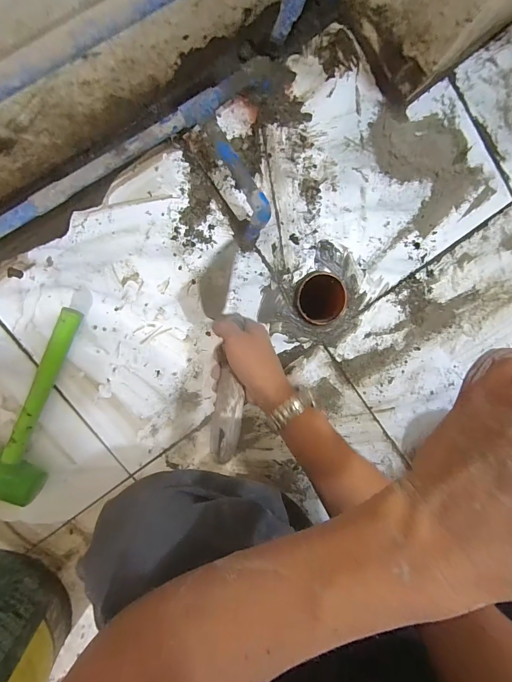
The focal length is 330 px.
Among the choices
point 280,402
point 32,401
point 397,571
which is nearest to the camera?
point 397,571

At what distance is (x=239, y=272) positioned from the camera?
539mm

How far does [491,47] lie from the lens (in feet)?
1.694

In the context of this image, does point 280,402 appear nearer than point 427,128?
Yes

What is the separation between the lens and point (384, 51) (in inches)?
18.52

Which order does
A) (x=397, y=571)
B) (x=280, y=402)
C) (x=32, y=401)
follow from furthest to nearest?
(x=32, y=401) → (x=280, y=402) → (x=397, y=571)

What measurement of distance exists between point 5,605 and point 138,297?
0.511 metres

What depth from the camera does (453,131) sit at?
0.531 m

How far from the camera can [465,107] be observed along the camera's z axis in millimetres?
528

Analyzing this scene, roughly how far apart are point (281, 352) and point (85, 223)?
0.380m

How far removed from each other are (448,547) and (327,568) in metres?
0.059

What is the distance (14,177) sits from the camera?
1.564 ft

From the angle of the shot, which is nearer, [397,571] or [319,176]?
[397,571]

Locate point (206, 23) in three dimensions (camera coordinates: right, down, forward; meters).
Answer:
(-0.063, -0.407, 0.416)

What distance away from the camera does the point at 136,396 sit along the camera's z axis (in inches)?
21.89

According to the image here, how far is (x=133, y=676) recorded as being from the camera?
0.189m

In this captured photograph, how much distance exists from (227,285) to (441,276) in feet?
1.224

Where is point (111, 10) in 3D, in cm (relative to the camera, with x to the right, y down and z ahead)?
(-12.3, -28.1, 27.6)

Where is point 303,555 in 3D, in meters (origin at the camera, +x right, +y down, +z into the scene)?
(0.027, 0.119, 0.181)

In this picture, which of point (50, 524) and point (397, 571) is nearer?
point (397, 571)

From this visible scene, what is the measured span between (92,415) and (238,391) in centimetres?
31.4

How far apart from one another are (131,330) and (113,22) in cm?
37.8

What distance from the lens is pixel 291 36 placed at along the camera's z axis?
0.496m
